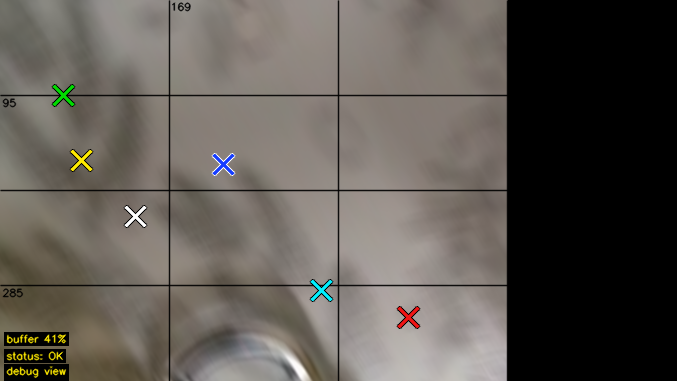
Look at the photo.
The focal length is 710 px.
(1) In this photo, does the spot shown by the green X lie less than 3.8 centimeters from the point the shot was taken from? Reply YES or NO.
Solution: NO
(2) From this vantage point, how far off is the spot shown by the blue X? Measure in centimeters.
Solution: 8.3 centimeters
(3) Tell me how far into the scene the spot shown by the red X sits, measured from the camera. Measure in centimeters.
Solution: 9.4 centimeters
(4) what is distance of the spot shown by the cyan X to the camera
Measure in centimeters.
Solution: 9.0 centimeters
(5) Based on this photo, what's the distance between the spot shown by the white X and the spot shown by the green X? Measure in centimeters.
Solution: 1.5 centimeters
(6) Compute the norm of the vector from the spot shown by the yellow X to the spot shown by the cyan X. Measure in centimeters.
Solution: 3.3 centimeters
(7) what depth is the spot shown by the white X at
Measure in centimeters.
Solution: 8.3 centimeters
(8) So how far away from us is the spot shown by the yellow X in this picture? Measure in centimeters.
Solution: 8.0 centimeters
